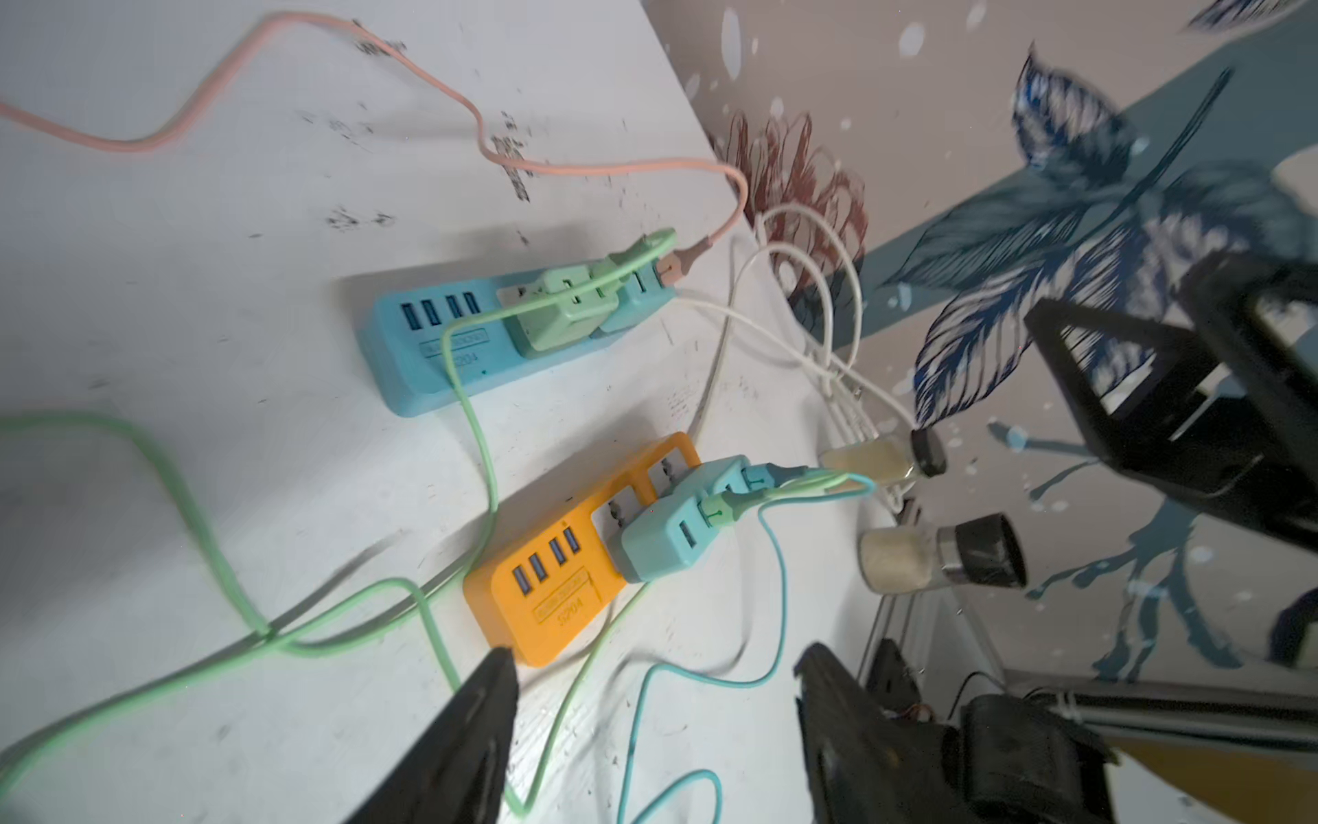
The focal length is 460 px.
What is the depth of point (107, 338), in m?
0.168
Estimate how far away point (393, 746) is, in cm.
18.9
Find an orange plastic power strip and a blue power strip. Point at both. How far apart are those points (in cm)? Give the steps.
Orange plastic power strip: at (537, 590), depth ≈ 21.6 cm
Blue power strip: at (409, 316), depth ≈ 21.3 cm
Gap in the image plane ≈ 13.3 cm
Depth gap = 21.6 − 21.3 = 0.3 cm
Total distance = √(gap in the image plane² + depth gap²) = √(13.3² + 0.3²) = 13.3 cm
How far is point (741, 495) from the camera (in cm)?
23.7
